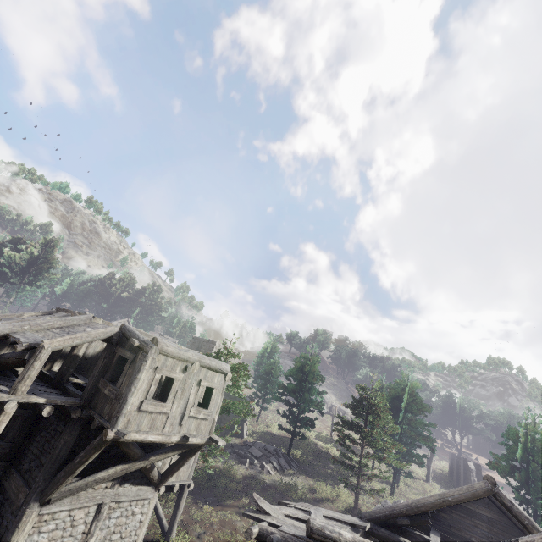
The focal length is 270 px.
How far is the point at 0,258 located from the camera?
3978 cm

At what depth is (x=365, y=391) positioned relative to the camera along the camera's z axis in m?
21.9

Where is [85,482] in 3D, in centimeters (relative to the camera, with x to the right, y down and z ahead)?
(-637, 727, 933)

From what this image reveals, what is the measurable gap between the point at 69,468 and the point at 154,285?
58.6 m

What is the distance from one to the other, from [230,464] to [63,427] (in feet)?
54.8

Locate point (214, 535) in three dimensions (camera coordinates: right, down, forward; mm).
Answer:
(-2999, 14091, 14430)

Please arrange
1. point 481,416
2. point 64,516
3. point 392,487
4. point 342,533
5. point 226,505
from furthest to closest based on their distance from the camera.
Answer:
point 481,416, point 392,487, point 226,505, point 64,516, point 342,533

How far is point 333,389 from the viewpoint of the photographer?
79500 mm

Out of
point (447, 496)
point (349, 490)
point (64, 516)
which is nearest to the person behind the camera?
point (64, 516)

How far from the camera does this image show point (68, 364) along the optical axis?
37.9 feet

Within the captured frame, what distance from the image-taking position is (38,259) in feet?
136

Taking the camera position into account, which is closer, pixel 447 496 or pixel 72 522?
pixel 72 522

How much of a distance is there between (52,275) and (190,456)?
45672 millimetres

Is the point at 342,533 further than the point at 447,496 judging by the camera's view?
No

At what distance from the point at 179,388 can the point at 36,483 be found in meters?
4.97

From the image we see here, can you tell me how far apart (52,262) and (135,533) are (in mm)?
41770

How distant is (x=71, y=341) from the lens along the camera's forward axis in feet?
31.2

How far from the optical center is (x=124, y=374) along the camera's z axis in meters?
9.69

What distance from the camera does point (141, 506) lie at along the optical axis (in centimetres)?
1162

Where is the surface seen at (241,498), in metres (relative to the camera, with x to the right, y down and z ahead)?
(-1.97, 15.37, 18.31)

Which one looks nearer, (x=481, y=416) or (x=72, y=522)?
(x=72, y=522)

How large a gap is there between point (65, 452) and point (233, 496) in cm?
1371

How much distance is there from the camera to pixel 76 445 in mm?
9680
